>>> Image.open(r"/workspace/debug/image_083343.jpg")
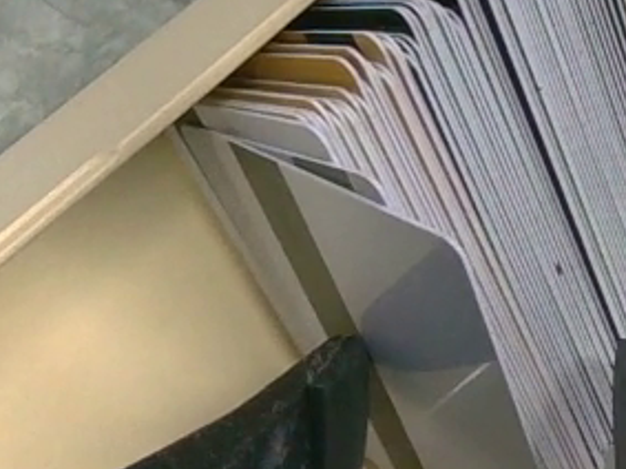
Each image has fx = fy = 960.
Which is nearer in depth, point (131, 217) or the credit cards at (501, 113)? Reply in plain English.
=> The credit cards at (501, 113) is in front.
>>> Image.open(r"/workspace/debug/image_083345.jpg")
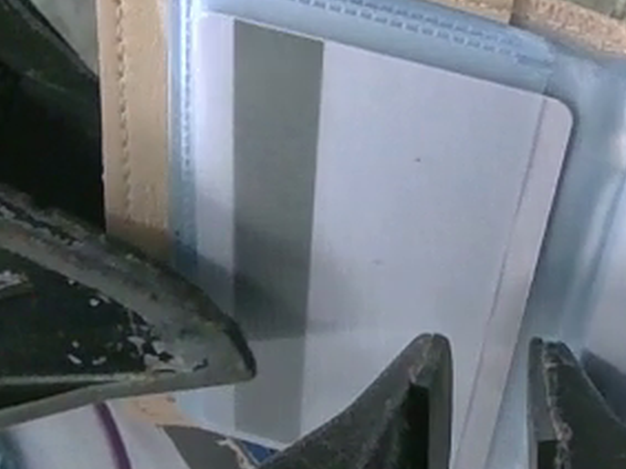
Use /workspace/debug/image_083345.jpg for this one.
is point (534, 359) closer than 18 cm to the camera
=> yes
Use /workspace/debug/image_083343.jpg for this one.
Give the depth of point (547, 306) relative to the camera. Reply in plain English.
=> About 14.1 cm.
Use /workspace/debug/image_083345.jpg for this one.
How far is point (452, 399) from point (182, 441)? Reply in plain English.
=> approx 22.9 cm
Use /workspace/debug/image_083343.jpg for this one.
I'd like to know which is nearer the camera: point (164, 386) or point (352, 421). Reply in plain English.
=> That's point (352, 421).
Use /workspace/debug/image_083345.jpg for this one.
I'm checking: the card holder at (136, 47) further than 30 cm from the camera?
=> no
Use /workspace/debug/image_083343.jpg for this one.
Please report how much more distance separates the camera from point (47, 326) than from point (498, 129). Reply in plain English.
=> Just about 3.6 cm.
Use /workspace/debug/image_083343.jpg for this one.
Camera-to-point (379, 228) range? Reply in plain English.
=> Roughly 12.5 cm from the viewpoint.
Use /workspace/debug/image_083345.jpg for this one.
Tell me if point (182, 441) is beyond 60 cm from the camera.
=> no
